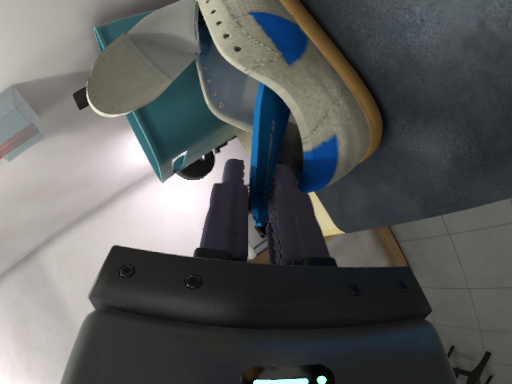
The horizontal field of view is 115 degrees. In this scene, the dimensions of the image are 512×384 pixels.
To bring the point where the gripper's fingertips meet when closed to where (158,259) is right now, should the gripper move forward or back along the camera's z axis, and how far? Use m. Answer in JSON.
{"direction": "back", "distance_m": 0.091}

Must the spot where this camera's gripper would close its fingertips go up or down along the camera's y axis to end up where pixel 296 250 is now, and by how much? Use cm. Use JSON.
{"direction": "down", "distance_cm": 2.7}

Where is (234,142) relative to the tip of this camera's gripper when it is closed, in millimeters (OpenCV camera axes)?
(-93, -207, 925)

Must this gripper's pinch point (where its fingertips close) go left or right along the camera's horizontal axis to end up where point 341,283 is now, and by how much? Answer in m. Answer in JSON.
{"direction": "right", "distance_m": 0.023}

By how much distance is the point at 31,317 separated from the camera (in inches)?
25.61

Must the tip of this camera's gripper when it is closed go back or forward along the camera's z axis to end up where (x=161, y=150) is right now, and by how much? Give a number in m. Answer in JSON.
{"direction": "forward", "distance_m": 0.087}

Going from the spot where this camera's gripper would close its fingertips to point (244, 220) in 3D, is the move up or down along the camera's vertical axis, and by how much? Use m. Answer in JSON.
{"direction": "down", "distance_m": 0.017}

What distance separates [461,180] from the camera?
135mm

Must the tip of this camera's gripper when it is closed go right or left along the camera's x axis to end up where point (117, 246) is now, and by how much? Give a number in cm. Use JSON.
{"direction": "left", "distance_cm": 3.9}

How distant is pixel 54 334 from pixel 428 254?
1625 mm

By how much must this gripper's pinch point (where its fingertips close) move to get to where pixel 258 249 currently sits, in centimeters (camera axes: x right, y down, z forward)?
(1.0, 23.6, 84.6)

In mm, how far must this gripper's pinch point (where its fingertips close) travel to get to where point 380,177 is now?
118

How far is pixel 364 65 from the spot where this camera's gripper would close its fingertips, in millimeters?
116

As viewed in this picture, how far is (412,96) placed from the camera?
0.456 feet

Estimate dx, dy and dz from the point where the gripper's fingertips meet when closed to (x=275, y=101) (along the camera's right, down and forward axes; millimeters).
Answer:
(13, -55, 11)

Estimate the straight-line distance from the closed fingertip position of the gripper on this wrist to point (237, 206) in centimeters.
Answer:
5.0

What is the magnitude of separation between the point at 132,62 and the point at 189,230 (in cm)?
82.5

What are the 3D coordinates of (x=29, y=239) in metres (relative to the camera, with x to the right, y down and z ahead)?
(-0.795, 0.167, 0.630)

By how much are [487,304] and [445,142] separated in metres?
1.185

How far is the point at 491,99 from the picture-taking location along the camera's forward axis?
3.65 inches
